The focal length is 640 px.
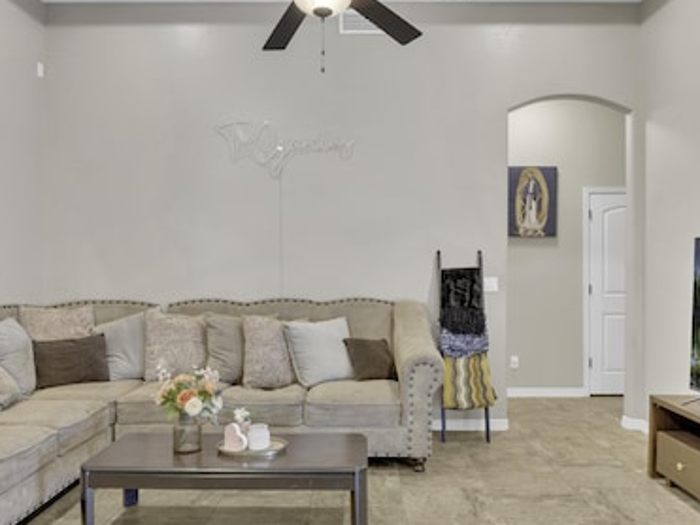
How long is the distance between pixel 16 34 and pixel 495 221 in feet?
12.2

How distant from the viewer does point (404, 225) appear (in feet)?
16.0

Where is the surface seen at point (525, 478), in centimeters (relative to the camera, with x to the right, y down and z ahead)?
(104, 128, 372)

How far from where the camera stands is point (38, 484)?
3011 mm

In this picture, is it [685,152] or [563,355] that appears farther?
[563,355]

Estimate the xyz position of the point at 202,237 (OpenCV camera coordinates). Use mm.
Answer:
(-1118, -190, 4883)

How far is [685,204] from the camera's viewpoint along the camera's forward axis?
4.17 meters

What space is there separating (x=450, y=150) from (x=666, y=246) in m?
1.68

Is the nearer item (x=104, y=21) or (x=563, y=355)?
(x=104, y=21)

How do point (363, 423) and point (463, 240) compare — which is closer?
point (363, 423)

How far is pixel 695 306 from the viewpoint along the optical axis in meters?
3.58

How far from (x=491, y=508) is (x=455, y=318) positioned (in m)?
1.60

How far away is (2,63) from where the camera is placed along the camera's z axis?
4428mm

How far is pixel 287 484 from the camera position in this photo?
268 cm

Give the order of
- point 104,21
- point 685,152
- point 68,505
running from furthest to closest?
1. point 104,21
2. point 685,152
3. point 68,505

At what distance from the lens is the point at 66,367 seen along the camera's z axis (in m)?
4.10

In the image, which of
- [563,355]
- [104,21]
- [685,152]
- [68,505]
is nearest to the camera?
[68,505]

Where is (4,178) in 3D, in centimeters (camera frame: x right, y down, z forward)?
(-239, -58, 447)

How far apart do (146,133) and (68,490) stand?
2.63 m

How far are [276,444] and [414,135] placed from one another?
2.79 metres

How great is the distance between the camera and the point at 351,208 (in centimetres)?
489

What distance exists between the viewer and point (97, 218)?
4.90 meters

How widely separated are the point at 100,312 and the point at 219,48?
2.17 metres
